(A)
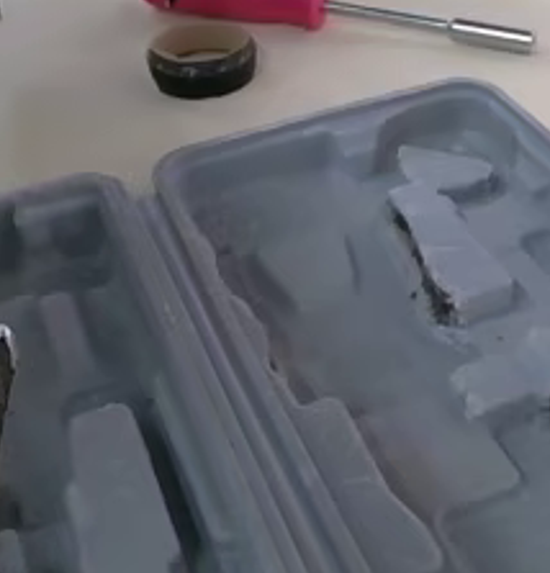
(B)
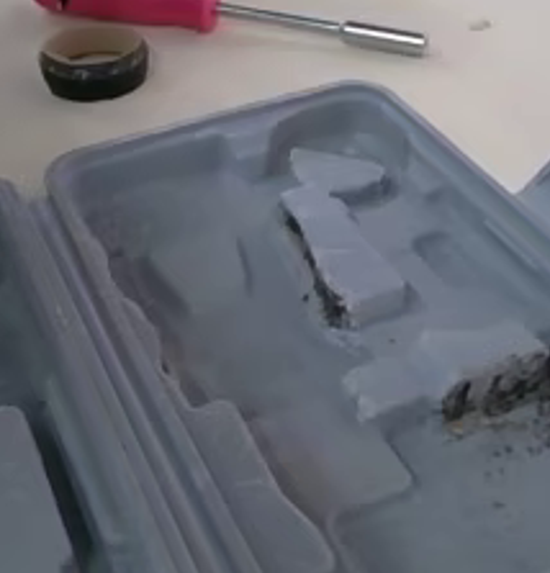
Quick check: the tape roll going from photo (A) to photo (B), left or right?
left

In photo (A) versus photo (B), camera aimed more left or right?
left

